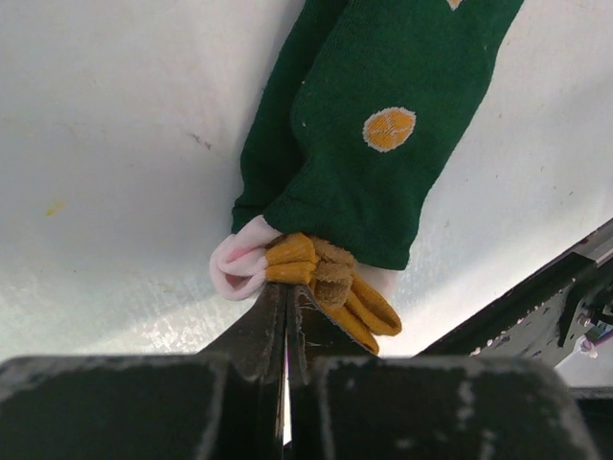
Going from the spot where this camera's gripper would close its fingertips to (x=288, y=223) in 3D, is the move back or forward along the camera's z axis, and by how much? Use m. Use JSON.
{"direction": "back", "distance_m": 0.021}

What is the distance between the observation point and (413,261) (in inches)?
8.00

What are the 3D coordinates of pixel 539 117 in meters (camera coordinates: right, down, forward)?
(0.116, -0.056, 0.208)

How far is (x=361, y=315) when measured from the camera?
149 mm

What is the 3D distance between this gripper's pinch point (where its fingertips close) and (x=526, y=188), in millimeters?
159

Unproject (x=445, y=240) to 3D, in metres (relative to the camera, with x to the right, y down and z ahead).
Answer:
(0.070, 0.005, 0.210)

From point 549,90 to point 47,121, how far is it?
213 millimetres

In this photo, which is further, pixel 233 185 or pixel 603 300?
pixel 603 300

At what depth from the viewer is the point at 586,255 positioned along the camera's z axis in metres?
0.35

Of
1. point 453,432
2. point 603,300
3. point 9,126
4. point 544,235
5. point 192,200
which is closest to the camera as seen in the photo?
point 453,432

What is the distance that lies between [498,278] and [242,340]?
0.731 feet

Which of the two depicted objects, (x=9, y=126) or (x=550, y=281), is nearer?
(x=9, y=126)

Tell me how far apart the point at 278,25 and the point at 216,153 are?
0.04m

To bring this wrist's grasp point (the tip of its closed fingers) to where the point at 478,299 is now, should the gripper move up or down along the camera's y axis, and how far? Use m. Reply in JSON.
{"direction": "down", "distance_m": 0.025}

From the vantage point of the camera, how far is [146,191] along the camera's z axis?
11.4 cm

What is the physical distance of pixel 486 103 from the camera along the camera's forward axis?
0.18 metres

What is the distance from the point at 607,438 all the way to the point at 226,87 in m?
0.15

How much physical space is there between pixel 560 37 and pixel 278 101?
0.15m

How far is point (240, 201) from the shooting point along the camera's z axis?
0.13 metres

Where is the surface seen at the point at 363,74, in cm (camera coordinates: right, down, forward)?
(1.6, -4.6, 12.1)

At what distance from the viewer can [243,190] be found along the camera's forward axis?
0.432ft

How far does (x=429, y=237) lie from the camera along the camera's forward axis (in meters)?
0.20

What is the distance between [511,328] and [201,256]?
0.861 ft

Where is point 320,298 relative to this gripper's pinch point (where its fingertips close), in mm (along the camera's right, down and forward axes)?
(12, 5, -10)

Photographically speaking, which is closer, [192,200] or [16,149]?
[16,149]

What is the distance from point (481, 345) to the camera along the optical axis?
11.58 inches

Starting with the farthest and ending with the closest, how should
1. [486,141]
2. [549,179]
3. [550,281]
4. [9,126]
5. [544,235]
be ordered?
[550,281], [544,235], [549,179], [486,141], [9,126]
